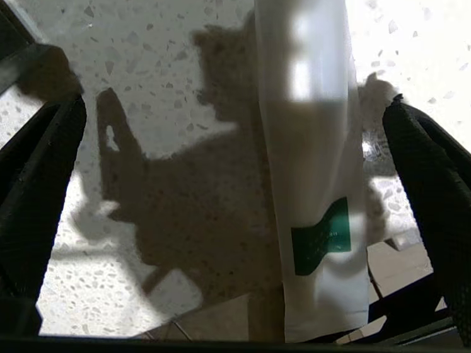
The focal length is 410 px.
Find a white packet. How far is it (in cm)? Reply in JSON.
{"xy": [309, 96], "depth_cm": 12.9}
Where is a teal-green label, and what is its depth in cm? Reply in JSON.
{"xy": [323, 238], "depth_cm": 16.3}
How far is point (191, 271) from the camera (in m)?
0.186
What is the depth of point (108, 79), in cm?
14.7
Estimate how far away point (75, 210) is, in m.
0.174
